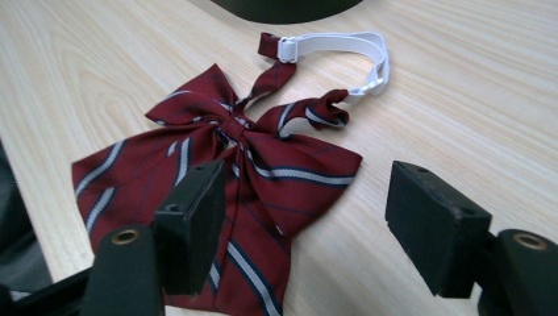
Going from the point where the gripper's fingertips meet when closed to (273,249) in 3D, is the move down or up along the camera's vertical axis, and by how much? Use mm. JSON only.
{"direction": "down", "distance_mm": 34}

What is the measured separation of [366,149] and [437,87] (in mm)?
62

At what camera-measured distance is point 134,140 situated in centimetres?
17.0

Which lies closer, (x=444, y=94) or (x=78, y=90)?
(x=444, y=94)

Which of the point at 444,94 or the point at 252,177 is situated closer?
the point at 252,177

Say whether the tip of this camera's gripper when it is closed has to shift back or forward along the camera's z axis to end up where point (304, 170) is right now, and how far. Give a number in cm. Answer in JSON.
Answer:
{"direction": "forward", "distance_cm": 2.2}

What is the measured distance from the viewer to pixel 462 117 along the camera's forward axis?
154 millimetres

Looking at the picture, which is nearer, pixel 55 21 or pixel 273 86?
pixel 273 86

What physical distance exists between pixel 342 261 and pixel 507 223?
2.87 inches

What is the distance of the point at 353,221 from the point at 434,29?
0.500 ft

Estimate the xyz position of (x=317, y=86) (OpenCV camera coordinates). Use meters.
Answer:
(0.025, -0.046, 0.182)

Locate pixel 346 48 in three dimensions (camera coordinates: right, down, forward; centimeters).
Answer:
(4.6, -7.4, 19.3)

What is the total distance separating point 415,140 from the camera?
0.495ft

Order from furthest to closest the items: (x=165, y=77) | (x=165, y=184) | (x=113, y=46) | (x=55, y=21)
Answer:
(x=55, y=21) > (x=113, y=46) > (x=165, y=77) > (x=165, y=184)

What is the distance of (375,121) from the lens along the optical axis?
16.1 cm

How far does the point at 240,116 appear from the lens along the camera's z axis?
0.158 metres

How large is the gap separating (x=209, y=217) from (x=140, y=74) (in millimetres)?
178

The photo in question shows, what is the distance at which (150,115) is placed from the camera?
0.584 ft

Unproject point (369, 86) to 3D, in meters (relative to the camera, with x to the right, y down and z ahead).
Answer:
(0.051, -0.040, 0.160)

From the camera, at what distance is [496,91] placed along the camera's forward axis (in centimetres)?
16.0

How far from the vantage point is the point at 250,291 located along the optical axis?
11.8cm

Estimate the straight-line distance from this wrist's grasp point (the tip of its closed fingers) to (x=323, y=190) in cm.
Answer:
2.5

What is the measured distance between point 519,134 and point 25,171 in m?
0.282

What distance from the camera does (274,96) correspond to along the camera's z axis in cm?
18.2

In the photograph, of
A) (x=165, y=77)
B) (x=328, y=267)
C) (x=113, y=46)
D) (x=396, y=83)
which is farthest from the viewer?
(x=113, y=46)

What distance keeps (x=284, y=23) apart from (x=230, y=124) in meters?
0.115

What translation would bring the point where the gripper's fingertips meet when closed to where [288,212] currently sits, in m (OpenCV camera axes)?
(-0.004, 0.018, 0.017)
